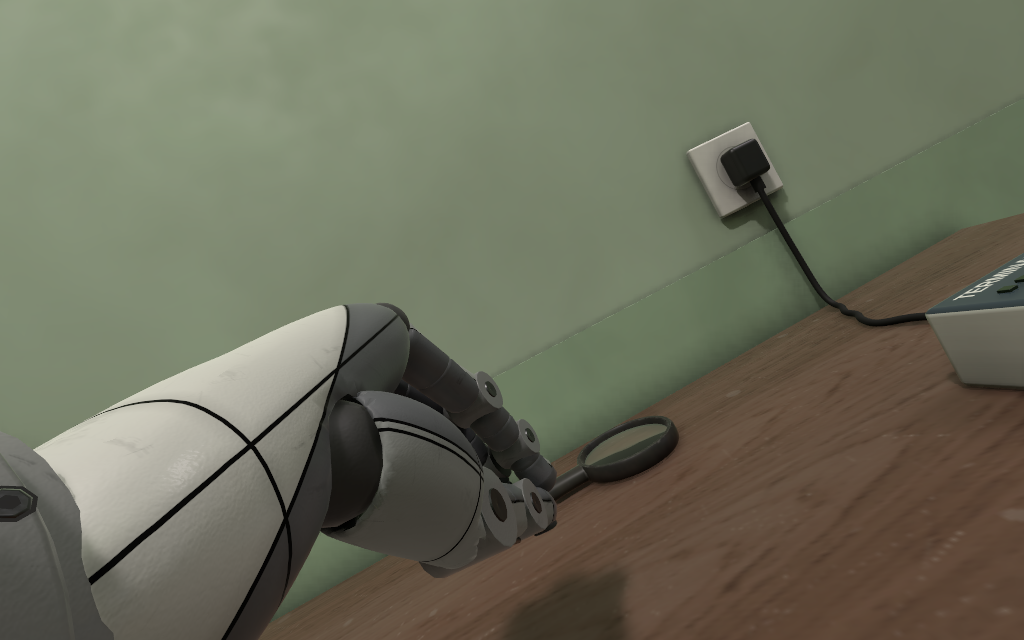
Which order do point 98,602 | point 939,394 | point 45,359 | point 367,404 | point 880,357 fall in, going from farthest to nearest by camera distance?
point 45,359
point 880,357
point 939,394
point 367,404
point 98,602

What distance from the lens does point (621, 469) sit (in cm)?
30.6

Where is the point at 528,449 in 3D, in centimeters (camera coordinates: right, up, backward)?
(0.7, -5.2, -17.0)

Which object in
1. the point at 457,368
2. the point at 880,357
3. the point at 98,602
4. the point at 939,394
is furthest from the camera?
the point at 880,357

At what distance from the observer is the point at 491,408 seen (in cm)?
16.2

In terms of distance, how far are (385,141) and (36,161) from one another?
0.323 metres

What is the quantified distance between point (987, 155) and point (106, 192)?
38.37 inches

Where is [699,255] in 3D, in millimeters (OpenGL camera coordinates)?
(207, 71, -468)

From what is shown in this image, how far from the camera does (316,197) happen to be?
42.8 centimetres

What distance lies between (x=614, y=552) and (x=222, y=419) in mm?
227

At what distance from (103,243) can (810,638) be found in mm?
579

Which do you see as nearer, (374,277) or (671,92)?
(374,277)

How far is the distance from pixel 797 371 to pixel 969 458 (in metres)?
0.170

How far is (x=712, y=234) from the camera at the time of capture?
471 millimetres

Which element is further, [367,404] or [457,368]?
[457,368]

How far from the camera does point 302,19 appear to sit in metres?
0.441

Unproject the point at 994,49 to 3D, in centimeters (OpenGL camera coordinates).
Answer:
(60.7, 34.0, -53.4)

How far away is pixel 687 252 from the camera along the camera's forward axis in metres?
0.466

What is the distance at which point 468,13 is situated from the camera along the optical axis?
46.2 cm

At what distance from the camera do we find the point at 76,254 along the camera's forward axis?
39.9 centimetres

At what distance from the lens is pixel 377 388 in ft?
0.330

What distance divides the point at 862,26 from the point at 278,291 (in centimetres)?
73.9

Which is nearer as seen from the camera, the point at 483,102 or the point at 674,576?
the point at 674,576
